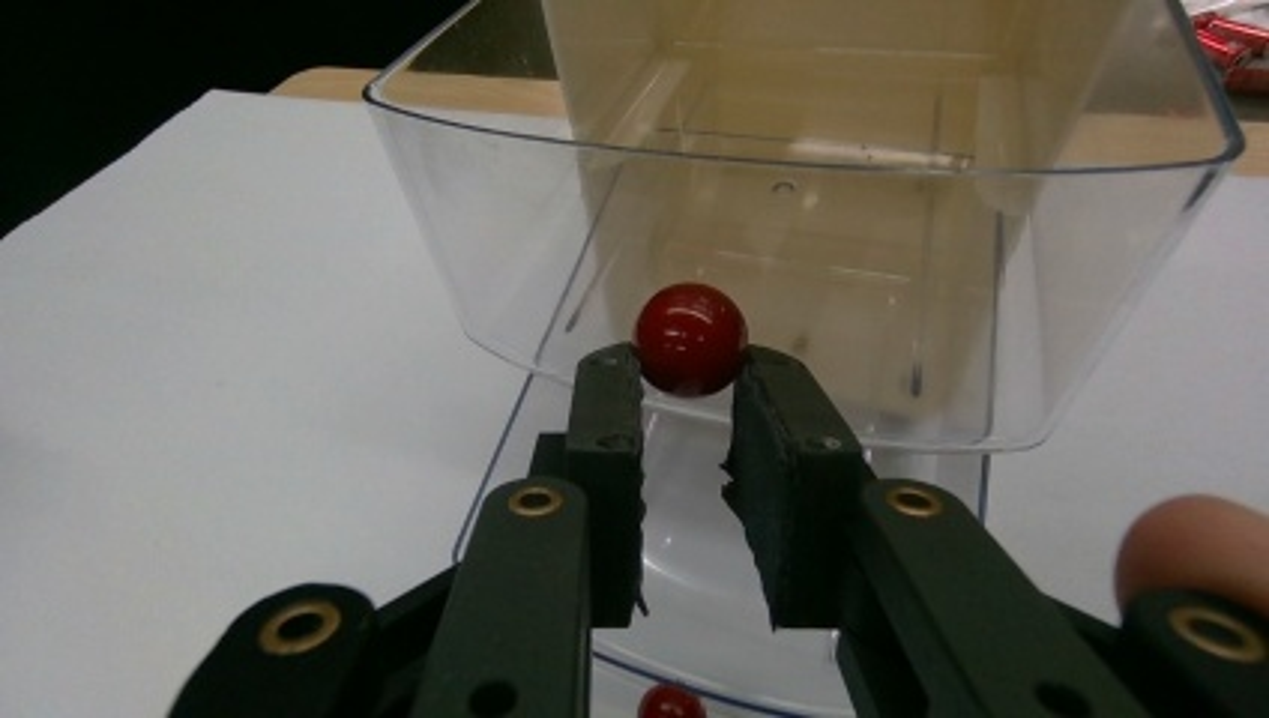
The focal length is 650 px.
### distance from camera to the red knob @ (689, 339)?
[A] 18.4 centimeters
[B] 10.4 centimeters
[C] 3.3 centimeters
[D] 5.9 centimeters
[B] 10.4 centimeters

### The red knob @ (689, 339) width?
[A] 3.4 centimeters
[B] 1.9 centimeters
[B] 1.9 centimeters

